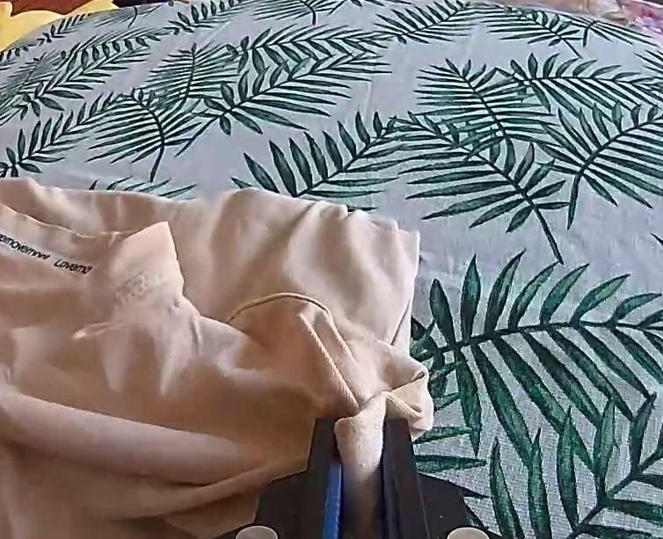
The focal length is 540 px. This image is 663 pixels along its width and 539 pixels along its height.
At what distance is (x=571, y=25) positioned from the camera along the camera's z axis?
0.34 meters

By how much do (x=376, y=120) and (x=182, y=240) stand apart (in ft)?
0.40

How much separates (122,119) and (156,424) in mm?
214

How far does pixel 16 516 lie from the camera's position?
117 millimetres

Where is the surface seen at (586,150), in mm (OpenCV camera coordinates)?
(118, -57, 231)

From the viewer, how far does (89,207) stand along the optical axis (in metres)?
0.20

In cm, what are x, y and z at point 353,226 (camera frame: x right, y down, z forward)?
(0.7, -1.3, 17.0)

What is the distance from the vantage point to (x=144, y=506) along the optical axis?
4.58 inches

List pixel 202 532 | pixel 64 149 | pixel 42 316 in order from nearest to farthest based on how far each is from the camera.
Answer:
1. pixel 202 532
2. pixel 42 316
3. pixel 64 149

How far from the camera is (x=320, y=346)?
0.13m

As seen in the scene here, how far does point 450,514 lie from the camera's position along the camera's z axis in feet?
0.26

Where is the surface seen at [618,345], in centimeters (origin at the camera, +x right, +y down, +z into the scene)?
(9.2, 2.3, 15.6)

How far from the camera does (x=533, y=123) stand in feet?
0.81

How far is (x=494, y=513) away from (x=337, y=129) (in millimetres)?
185

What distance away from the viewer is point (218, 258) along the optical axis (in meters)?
0.17

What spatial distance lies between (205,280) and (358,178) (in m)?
0.09

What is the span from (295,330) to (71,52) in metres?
0.39

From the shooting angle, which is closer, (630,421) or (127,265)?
(630,421)

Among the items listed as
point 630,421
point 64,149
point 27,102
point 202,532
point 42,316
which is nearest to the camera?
point 202,532

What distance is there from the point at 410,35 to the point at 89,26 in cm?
31.2

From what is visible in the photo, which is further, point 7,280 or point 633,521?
point 7,280

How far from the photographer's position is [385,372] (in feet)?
0.42

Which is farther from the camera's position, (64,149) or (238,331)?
(64,149)
